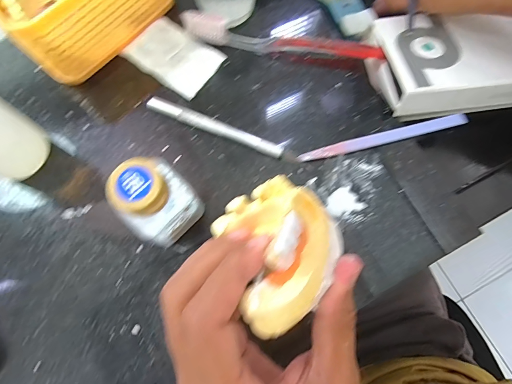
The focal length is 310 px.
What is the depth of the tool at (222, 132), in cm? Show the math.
Opposite edges: (147, 100), (299, 161)
Real size across the view ≈ 13.1 cm
Size in the image = √((299 - 147)² + (161 - 100)²) = 164 px
Distance from the camera = focal length × real size / size in the image = 310 × 13.1 / 164 = 24.8 cm
